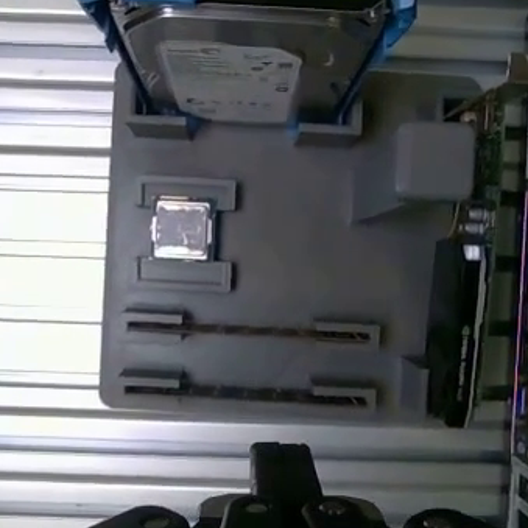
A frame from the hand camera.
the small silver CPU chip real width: 3.4 cm
